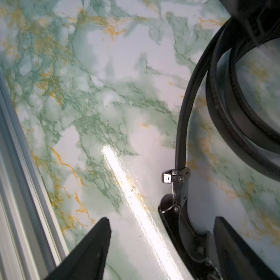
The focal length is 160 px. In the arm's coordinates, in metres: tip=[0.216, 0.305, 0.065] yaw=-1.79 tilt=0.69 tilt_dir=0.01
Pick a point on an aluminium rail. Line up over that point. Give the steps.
Aluminium rail: pixel (5, 145)
Going straight down, the gripper lands at: (164, 216)
Offset right in the picture: about -0.212 m
Offset up in the picture: about 0.061 m
Picture right, in the arm's axes = (cos(yaw), sin(yaw)) = (cos(-1.79), sin(-1.79)) = (-0.217, -0.976)
Picture up, in the arm's axes = (-sin(yaw), cos(yaw)) = (0.976, -0.217)
Move = offset right * picture right + offset up * picture up = -0.212 * (-0.217, -0.976) + 0.061 * (0.976, -0.217) = (0.106, 0.194) m
New position = tip + move = (0.216, 0.305) + (0.106, 0.194) = (0.322, 0.499) m
Distance to move = sqrt(0.106^2 + 0.194^2) = 0.221 m
Lined up before moving (within 0.02 m)? 0.221 >= 0.02, so no
